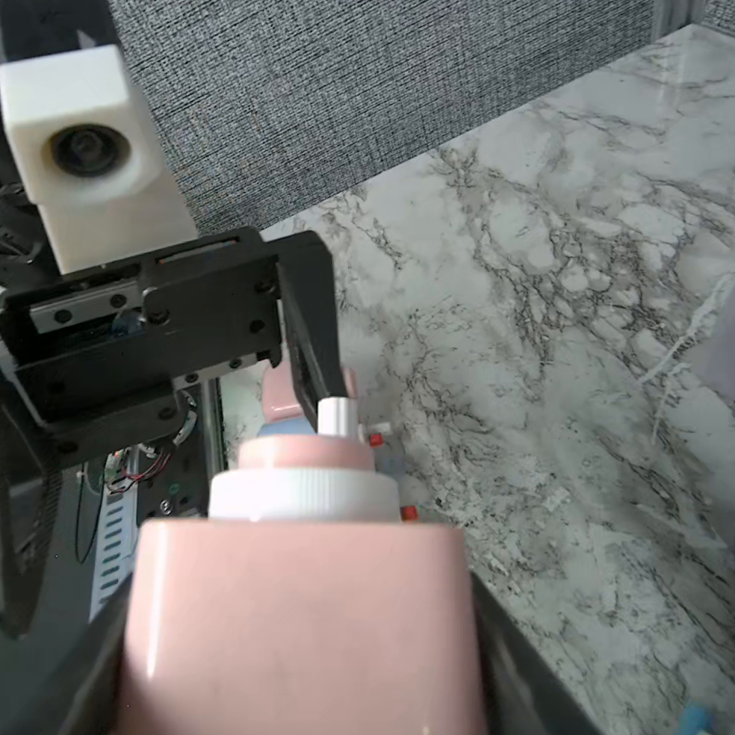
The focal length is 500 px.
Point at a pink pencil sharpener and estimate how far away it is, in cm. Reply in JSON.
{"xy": [304, 650], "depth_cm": 7.2}
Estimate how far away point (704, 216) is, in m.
0.47
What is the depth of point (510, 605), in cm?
33.4
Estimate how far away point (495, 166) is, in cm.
61.9
